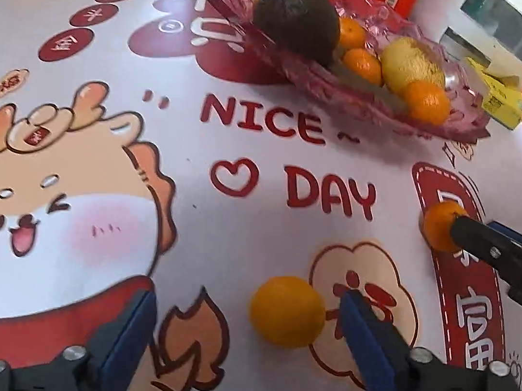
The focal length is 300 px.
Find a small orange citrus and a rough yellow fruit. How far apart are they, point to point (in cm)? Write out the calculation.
Small orange citrus: at (287, 311), depth ≈ 11.7 cm
Rough yellow fruit: at (410, 64), depth ≈ 18.6 cm
Offset across the image ≈ 19.7 cm
Depth offset = 18.6 - 11.7 = 6.9 cm
Total distance = √(offset across the image² + depth offset²) = √(19.7² + 6.9²) = 20.9 cm
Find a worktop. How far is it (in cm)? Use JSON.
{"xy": [149, 35], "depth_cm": 23.1}
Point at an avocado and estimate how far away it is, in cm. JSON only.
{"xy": [297, 23], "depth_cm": 14.1}
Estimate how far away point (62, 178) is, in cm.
14.9
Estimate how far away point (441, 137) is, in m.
0.139
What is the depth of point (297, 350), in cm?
13.6
